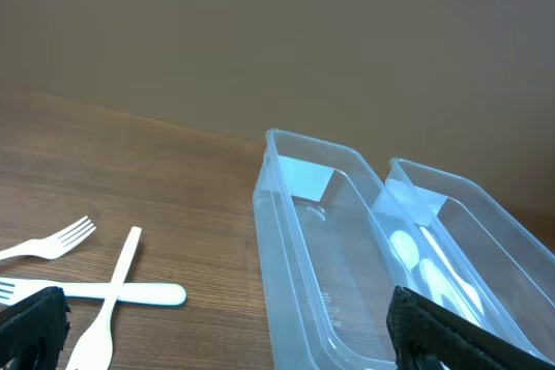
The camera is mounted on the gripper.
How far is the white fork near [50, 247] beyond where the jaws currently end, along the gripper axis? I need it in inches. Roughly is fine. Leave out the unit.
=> 7
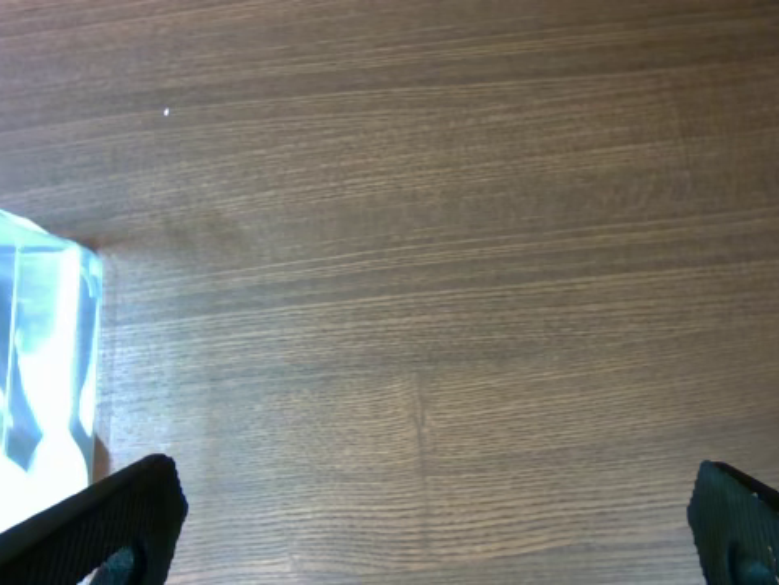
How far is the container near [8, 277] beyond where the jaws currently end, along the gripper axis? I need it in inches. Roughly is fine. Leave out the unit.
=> 8
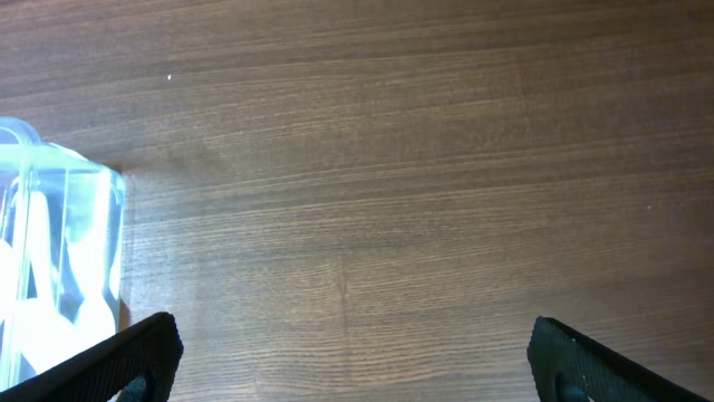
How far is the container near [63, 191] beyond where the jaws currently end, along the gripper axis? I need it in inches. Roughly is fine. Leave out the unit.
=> 8
